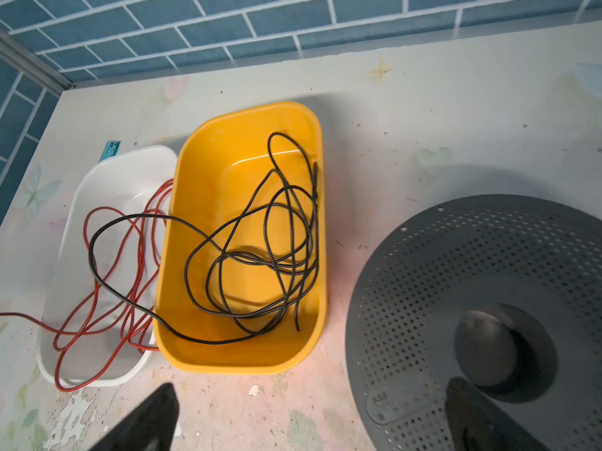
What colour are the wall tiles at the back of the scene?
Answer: blue
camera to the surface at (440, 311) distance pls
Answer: Its depth is about 182 mm.
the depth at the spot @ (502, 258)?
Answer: Its depth is about 179 mm.
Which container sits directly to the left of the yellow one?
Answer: the white tray
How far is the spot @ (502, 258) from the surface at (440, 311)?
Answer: Around 53 mm.
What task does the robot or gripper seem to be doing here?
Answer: sorting cables into trays
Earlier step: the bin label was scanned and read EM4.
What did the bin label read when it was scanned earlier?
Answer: EM4
